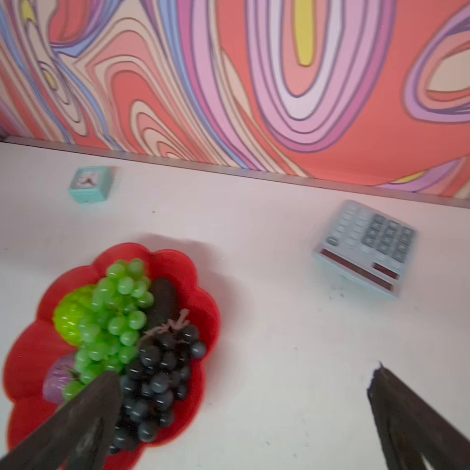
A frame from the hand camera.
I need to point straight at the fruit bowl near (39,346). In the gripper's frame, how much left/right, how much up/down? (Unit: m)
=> Left 0.266 m and down 0.179 m
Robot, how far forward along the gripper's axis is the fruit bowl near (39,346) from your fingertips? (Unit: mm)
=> 174 mm
